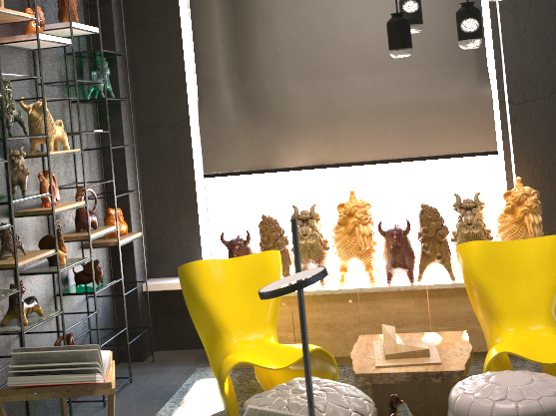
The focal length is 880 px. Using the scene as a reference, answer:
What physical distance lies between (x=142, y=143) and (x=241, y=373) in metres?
1.92

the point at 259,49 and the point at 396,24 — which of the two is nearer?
the point at 396,24

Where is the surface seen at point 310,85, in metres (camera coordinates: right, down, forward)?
(0.25, -0.91, 6.53)

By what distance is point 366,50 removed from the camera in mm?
6434

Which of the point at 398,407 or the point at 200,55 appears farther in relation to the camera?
the point at 200,55

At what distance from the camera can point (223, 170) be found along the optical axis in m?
6.72

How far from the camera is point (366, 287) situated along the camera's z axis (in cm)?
597

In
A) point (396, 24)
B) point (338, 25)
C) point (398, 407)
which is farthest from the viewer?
point (338, 25)

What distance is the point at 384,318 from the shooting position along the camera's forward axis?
237 inches

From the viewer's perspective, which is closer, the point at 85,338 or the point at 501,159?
the point at 85,338

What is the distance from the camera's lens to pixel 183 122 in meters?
6.73

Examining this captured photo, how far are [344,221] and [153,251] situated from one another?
5.65ft

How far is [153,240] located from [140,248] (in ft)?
0.55

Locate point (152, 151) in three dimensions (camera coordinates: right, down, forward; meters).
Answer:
(-0.97, -0.44, 6.79)

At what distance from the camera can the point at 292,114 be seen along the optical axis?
6552 millimetres

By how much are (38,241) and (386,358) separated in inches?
86.6

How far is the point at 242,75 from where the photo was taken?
660 cm

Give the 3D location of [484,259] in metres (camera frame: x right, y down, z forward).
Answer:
(1.18, 0.29, 5.15)

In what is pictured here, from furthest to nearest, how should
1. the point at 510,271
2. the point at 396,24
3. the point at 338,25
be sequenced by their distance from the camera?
the point at 338,25 > the point at 510,271 > the point at 396,24

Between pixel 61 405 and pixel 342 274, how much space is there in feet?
7.24

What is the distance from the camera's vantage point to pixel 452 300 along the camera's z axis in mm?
5921

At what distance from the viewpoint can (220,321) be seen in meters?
5.34

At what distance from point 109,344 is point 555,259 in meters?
2.98
